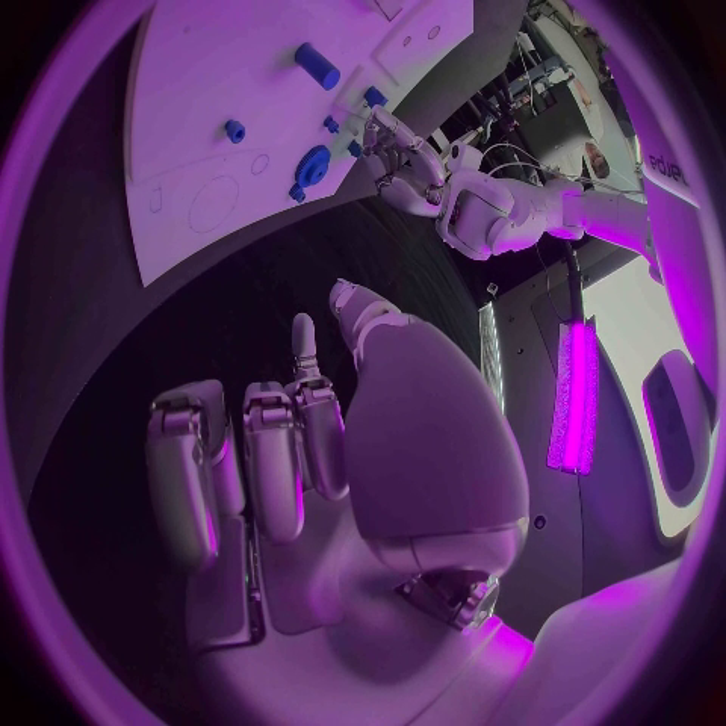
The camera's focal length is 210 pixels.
[request] What's the additional depth of pixel x=354, y=139 compared with pixel x=269, y=147, in mm? Digits only.
[reply] 104
[request] How distant is pixel x=215, y=177 from pixel x=269, y=147, in mm? Digits only.
[reply] 66
[request] For this photo, is pixel x=233, y=195 or pixel x=492, y=282 closer to the camera?
[reply] pixel x=233, y=195
[request] Depth reading at pixel x=207, y=189, in mm? Digits only.
[reply] 140
[request] What's the 3D distance pixel x=221, y=214 to pixel x=233, y=195, in mm? Digits only.
[reply] 22
[request] How distant is pixel x=492, y=282 from pixel x=207, y=189, in mm? Digits only.
[reply] 3180
[request] What is the depth value of pixel x=221, y=214, in mm? Digits only.
[reply] 182
